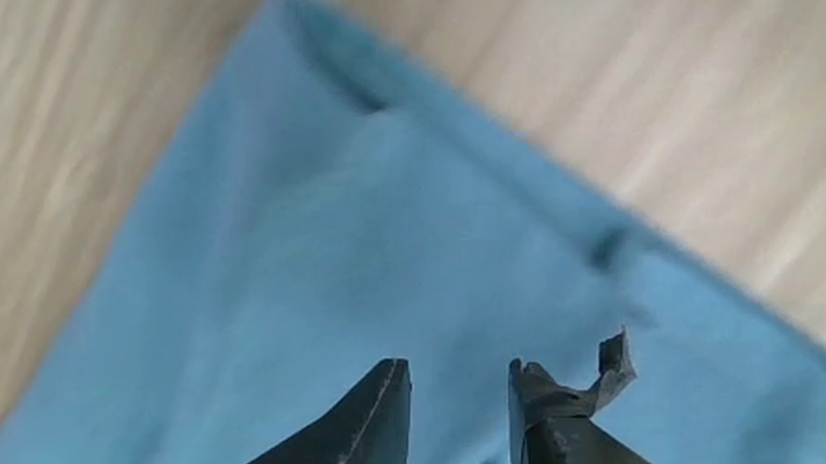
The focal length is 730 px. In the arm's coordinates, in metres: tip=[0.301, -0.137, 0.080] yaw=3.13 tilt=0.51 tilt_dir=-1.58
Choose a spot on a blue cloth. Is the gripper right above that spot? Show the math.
Blue cloth: pixel (333, 219)
Spot straight below the gripper: (460, 269)
Offset right in the picture: about -0.036 m
Offset up in the picture: about 0.016 m
Picture right, in the arm's axes = (cos(yaw), sin(yaw)) = (cos(3.13), sin(3.13)) = (-1.000, 0.012)
Picture up, in the arm's axes = (-sin(yaw), cos(yaw)) = (-0.012, -1.000)
Move = offset right * picture right + offset up * picture up = -0.036 * (-1.000, 0.012) + 0.016 * (-0.012, -1.000) = (0.036, -0.016) m
New position = tip + move = (0.301, -0.137) + (0.036, -0.016) = (0.337, -0.153) m
Distance to move = sqrt(0.036^2 + (-0.016)^2) = 0.039 m
Lined up (within 0.02 m)? 0.039 >= 0.02, so no
